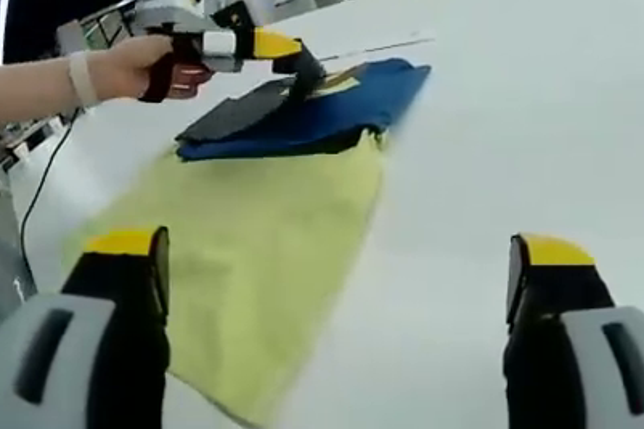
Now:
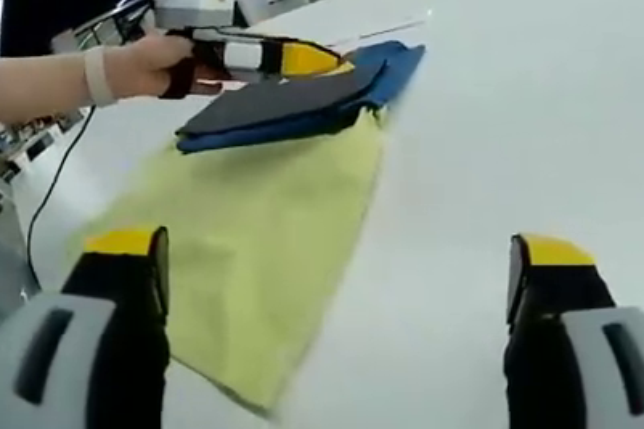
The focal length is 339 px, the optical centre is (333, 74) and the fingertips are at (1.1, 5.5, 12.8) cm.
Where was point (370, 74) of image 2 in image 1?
[373, 93]
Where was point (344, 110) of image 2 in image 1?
[346, 129]
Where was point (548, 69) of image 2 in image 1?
[553, 98]
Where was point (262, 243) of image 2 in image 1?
[260, 259]
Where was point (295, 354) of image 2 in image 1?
[289, 372]
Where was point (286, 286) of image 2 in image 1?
[282, 306]
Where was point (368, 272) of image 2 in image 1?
[364, 296]
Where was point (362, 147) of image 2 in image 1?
[362, 169]
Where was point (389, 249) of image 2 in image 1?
[388, 269]
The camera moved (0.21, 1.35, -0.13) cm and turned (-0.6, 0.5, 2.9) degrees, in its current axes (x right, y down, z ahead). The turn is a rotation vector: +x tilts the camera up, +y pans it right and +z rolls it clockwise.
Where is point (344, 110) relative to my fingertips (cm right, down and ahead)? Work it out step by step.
In image 1: (346, 129)
Lens distortion: small
Without the rotation = (346, 129) rotated by (0.6, -0.5, -2.9) degrees = (346, 125)
Disparity in y = 125 − 110 = 15 px
Pixels from centre = 125 − 74 = 51 px
Depth = (focal length × move down − pixels from centre × move ahead) ÷ disparity = (339 × 1.35 − 51 × (-0.13)) ÷ 15 = (457.65 − (-6.63)) ÷ 15 = 464.28 ÷ 15 = 31.0 cm
Right of the camera = (x − centre x) × depth ÷ focal length = (344 − 333) × 31.0 ÷ 339 = 1.0 cm
Down from the camera = (y − centre y) × depth ÷ focal length = (110 − 74) × 31.0 ÷ 339 = 3.3 cm
From the fingertips = (right, down, depth) − fingertips = (1.0, 3.3, 31.0) − (1.1, 5.5, 12.8) = (-0.1, -2.2, 18.2) cm
Would closing now pinch that exact spot? no
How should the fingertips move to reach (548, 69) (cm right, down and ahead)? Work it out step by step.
In image 1: (553, 98)
Lens distortion: too large to triangulate
Depth by eye ≈ 24.6 cm
Right of the camera ≈ 18.3 cm
Down from the camera ≈ -0.4 cm
From the fingertips = (right, down, depth) − fingertips = (18.3, -0.4, 24.6) − (1.1, 5.5, 12.8) = (17.2, -5.9, 11.8) cm
Would closing now pinch that exact spot? no
